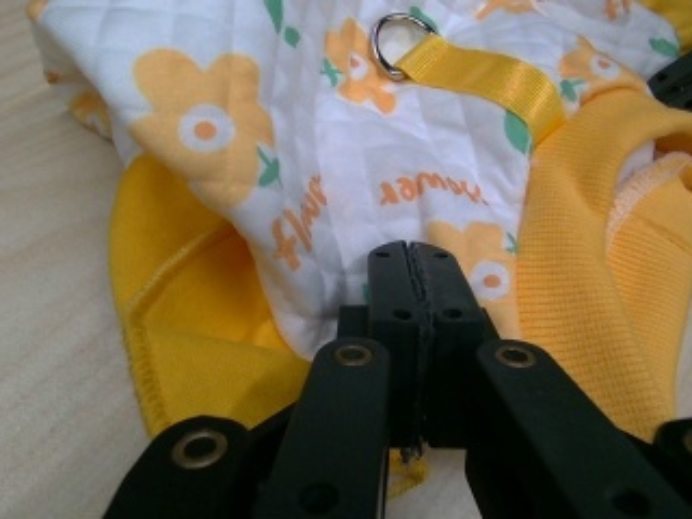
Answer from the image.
Seen from the camera, the yellow strap seen at (x=494, y=74) lies at a depth of 4.7 inches.
Judging by eye, the little garment seen at (x=340, y=141) is 4.3 inches from the camera.
The scene depth at pixel (x=40, y=161) is 5.0 inches.
The distance of the yellow strap seen at (x=494, y=74) from the little garment seen at (x=340, y=141) is about 1.8 inches.
